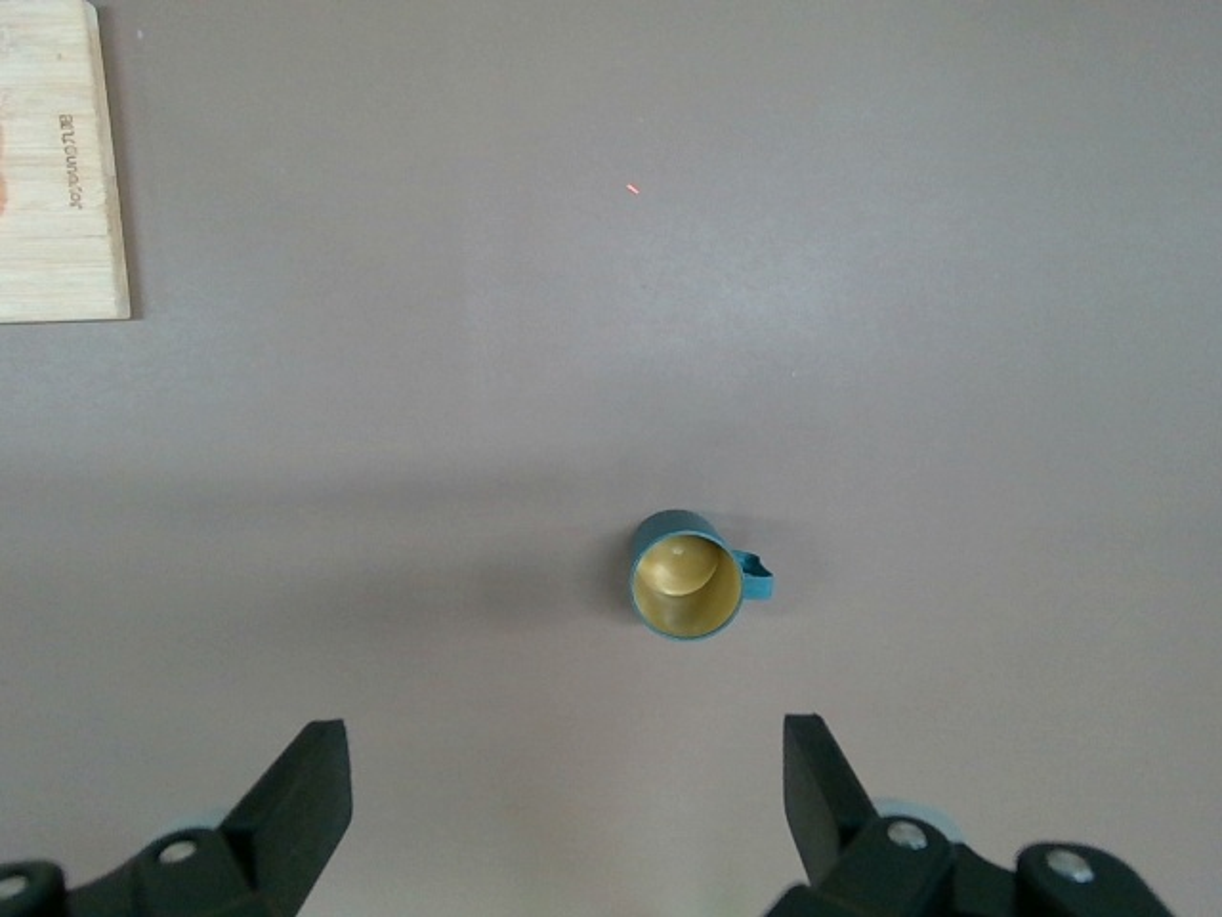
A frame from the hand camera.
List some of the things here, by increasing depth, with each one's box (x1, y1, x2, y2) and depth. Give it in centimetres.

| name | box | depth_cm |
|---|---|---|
| wooden cutting board | [0, 0, 130, 323] | 57.0 |
| blue mug | [630, 510, 773, 640] | 61.5 |

